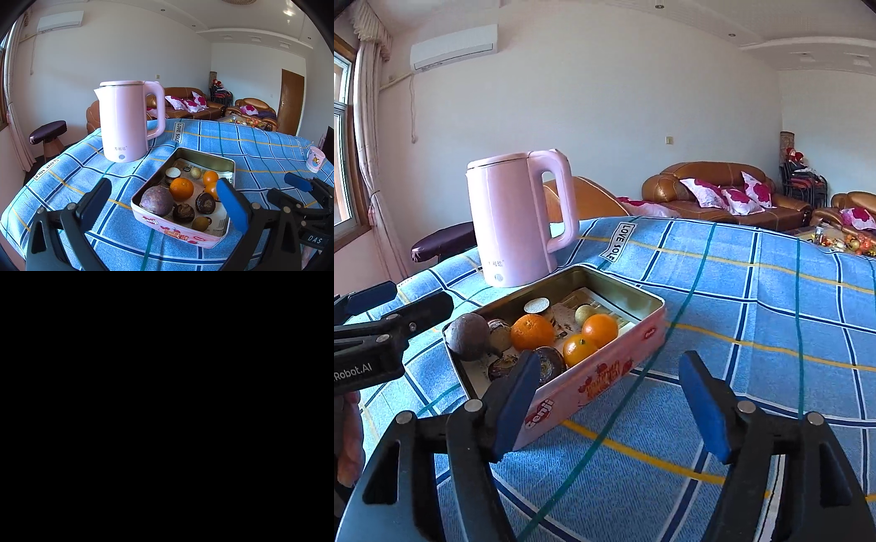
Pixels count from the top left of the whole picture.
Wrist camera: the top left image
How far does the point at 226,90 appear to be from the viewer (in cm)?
350.2

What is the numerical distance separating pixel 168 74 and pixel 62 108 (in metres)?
2.378

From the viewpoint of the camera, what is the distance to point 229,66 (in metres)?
3.372

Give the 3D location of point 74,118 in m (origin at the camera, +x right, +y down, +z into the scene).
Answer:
(-1.443, -0.386, 1.692)

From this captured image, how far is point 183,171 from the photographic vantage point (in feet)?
0.994

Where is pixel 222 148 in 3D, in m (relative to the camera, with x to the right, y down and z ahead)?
(0.199, 0.019, 0.399)

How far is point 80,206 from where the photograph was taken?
0.061m

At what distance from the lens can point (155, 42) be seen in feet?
7.113

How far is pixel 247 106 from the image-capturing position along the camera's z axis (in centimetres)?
285.1

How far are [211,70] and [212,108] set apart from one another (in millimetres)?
2016

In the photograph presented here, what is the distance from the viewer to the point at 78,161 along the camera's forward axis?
0.949ft

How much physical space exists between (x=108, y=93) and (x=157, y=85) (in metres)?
0.128

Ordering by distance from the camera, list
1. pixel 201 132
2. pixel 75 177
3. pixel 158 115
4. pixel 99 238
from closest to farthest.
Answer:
1. pixel 99 238
2. pixel 75 177
3. pixel 158 115
4. pixel 201 132

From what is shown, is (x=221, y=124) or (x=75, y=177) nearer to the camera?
(x=75, y=177)

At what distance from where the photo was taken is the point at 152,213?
0.512ft

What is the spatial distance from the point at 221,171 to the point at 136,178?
0.206 m

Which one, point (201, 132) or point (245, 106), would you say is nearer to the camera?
point (201, 132)
